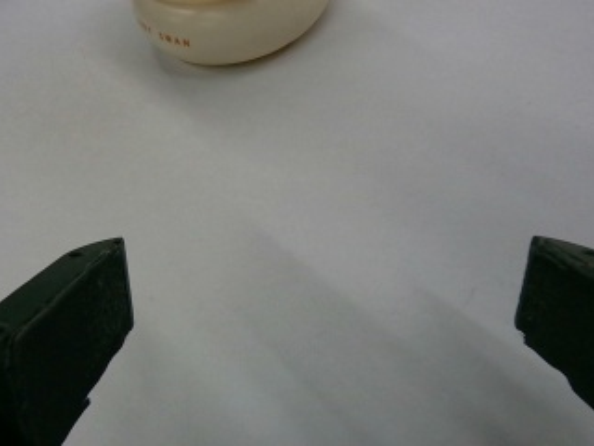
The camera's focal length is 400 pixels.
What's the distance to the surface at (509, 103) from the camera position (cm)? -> 16.4 cm
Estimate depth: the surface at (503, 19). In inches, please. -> 7.5 in
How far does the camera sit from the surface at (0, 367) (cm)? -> 5.4 cm
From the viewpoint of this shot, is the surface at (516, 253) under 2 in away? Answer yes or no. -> No
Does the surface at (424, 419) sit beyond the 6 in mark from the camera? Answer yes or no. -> No
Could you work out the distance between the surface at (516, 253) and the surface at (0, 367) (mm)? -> 137 mm
